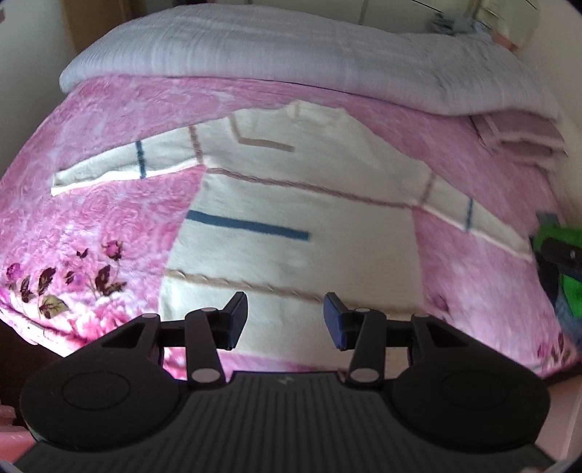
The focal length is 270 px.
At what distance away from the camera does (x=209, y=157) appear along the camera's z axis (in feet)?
1.880

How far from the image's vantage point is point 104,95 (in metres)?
0.663

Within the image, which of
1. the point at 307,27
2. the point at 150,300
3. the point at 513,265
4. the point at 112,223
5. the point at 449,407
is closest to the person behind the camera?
the point at 449,407

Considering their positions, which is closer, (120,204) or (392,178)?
(120,204)

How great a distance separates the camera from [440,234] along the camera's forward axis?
54.1 centimetres

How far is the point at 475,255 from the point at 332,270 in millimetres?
373

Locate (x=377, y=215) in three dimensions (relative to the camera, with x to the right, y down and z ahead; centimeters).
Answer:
(19.3, -3.6, 54.3)

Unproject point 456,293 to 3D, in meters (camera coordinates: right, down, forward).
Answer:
(0.353, 0.124, 0.467)

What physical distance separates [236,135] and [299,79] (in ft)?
1.007

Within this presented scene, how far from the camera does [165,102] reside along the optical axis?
670 millimetres

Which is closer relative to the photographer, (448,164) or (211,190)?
(211,190)

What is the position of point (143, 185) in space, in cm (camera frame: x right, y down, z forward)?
(-30.0, -10.2, 51.8)

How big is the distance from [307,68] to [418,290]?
677 millimetres

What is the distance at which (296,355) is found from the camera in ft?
1.250

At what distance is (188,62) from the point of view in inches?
27.27

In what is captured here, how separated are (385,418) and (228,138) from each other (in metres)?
0.646

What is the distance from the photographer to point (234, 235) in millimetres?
468

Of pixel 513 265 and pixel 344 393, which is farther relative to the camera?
pixel 513 265

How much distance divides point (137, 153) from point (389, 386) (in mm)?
668

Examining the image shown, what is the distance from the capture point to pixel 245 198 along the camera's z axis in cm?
51.3

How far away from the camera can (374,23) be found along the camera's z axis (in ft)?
5.143

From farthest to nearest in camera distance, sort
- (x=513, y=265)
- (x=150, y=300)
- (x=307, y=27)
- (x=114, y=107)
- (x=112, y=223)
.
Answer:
(x=307, y=27), (x=114, y=107), (x=513, y=265), (x=112, y=223), (x=150, y=300)

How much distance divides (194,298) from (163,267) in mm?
84
